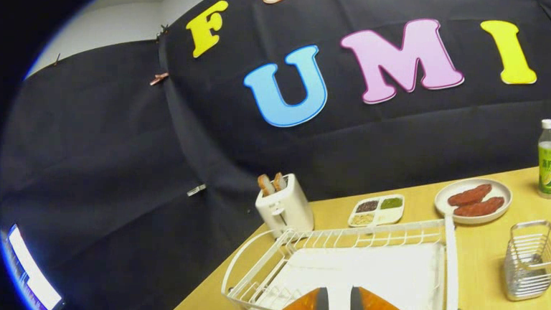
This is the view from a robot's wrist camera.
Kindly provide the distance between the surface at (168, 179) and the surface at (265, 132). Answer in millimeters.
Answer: They're about 506 mm apart.
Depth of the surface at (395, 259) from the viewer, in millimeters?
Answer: The camera is 376 mm from the surface at (395, 259).
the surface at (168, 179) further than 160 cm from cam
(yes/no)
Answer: no
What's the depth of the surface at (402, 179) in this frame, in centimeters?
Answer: The camera is 73.8 cm from the surface at (402, 179).
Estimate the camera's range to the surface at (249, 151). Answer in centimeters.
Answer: Depth: 101.6 cm.
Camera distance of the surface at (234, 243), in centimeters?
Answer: Its depth is about 107.2 cm.
